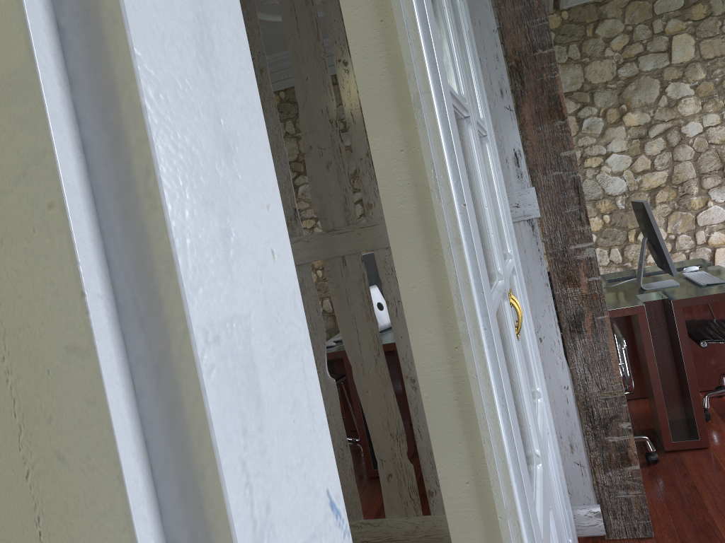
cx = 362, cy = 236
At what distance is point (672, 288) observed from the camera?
3297 millimetres

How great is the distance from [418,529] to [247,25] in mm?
2261

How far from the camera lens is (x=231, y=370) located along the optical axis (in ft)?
0.72

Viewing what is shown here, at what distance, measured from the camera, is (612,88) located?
497 cm

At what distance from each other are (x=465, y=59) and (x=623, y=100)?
139 inches

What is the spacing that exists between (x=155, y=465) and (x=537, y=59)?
2.41m

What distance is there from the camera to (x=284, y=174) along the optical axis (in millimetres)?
2695

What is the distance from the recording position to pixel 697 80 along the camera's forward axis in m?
4.80

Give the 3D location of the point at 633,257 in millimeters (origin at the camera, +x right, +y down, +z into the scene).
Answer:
(2160, 164, 5000)

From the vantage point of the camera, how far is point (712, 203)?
481 centimetres

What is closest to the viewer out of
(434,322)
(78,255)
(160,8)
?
(78,255)

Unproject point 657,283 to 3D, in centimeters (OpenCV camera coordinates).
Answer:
(165, 26, 351)

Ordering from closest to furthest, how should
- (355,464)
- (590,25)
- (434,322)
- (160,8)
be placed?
(160,8) → (434,322) → (355,464) → (590,25)

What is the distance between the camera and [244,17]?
270cm

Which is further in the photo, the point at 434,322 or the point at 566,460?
the point at 566,460

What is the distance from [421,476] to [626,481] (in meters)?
1.27

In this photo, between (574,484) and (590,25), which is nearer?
(574,484)

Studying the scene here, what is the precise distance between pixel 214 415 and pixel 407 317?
32.1 inches

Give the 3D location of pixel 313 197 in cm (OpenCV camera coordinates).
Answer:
(-21, -17, 266)

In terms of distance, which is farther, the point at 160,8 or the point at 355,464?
the point at 355,464

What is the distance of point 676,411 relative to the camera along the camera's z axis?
10.9 ft

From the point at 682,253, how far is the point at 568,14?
2.10 meters

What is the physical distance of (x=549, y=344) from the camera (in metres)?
2.44
